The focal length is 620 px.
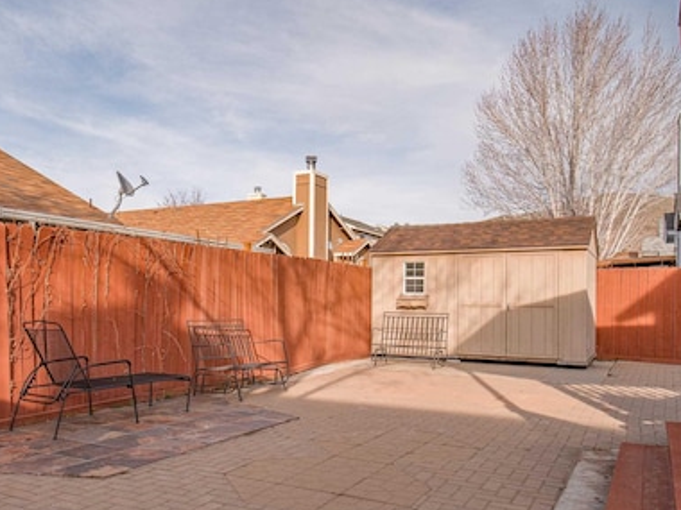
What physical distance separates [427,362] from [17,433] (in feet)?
32.0

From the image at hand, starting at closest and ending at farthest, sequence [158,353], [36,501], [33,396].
[36,501]
[33,396]
[158,353]

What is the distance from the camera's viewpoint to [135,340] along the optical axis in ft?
24.6

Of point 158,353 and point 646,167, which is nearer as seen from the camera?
point 158,353

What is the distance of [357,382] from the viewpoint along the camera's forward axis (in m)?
10.3

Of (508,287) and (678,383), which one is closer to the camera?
(678,383)

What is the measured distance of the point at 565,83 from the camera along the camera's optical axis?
2182 centimetres

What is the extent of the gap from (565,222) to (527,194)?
8.26 metres

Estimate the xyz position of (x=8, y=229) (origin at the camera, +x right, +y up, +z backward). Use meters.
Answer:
(-3.29, 0.26, -5.83)

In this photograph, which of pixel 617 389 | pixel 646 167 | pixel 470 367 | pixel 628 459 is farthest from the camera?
pixel 646 167

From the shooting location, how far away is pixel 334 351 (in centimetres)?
1312

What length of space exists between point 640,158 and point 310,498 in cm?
2083

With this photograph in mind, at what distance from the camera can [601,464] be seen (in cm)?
518

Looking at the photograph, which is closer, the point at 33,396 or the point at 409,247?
the point at 33,396

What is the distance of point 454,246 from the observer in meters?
14.5

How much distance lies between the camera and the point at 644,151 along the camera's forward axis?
2184cm

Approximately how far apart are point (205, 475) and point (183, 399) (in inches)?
146

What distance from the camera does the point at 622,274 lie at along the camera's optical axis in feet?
48.6

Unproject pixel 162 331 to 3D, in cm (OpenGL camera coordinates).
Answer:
(-238, -103, -803)

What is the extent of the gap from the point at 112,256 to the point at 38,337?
1496mm

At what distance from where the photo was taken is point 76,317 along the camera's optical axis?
6600 millimetres

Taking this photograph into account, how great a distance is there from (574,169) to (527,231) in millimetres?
8380

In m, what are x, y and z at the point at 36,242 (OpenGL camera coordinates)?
(-3.13, 0.14, -6.09)
